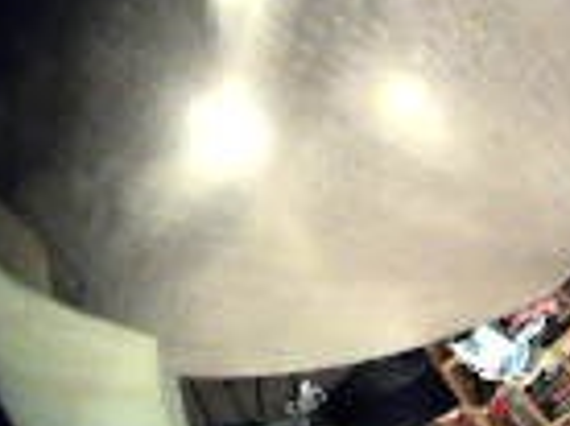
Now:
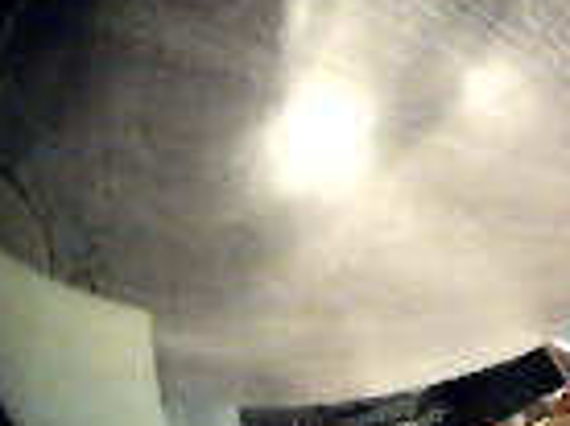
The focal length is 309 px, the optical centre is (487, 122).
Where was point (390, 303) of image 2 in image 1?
[488, 190]
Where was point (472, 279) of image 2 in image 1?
[537, 182]
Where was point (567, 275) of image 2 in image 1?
[567, 214]
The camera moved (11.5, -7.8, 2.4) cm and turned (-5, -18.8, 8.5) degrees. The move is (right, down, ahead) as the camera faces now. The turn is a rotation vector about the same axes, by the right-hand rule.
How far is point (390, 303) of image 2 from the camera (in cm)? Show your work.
Match in image 1: (488, 190)
Lens distortion: too large to triangulate
Depth by eye: about 14.8 cm
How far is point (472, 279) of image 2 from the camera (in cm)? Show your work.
Match in image 1: (537, 182)
Lens distortion: too large to triangulate
Depth by eye: about 16.9 cm
